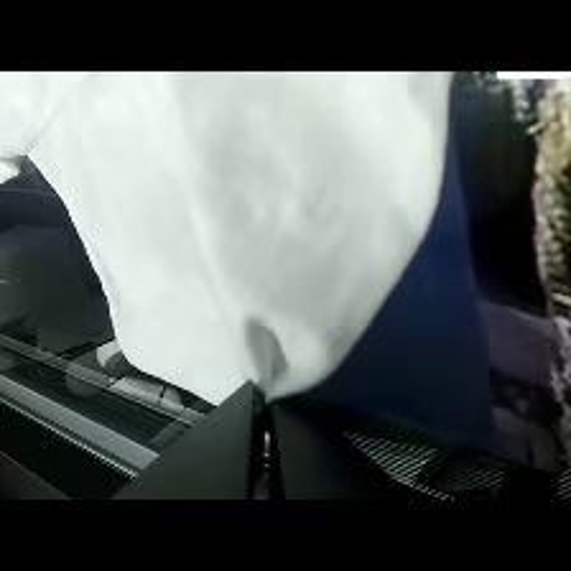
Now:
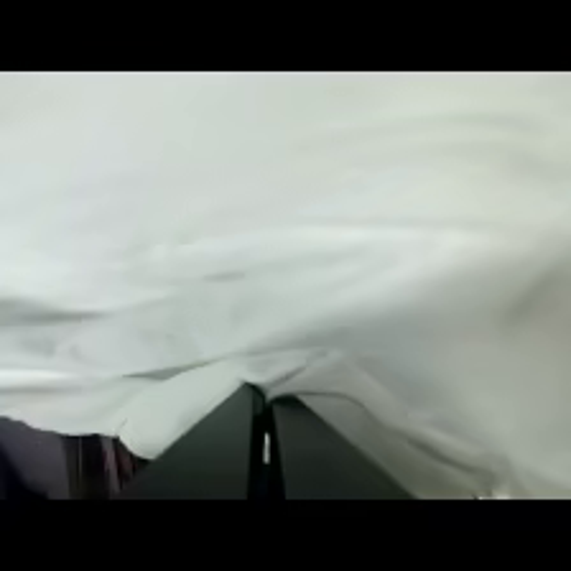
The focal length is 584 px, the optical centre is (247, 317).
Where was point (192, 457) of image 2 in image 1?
on the gripper
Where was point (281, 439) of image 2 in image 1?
on the gripper
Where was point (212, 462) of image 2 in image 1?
on the gripper
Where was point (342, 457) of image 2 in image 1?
on the gripper
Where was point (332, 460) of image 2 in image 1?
on the gripper
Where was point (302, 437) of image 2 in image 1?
on the gripper
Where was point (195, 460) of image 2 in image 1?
on the gripper
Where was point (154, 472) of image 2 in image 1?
on the gripper
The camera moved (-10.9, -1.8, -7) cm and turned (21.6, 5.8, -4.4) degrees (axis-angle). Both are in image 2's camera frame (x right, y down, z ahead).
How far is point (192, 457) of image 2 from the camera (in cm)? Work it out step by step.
Same point in image 1: it moves with the camera, so can't triangulate
Estimated depth ≈ 11.2 cm
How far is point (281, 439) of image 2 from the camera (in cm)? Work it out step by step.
Same point in image 1: it moves with the camera, so can't triangulate
Estimated depth ≈ 12.5 cm
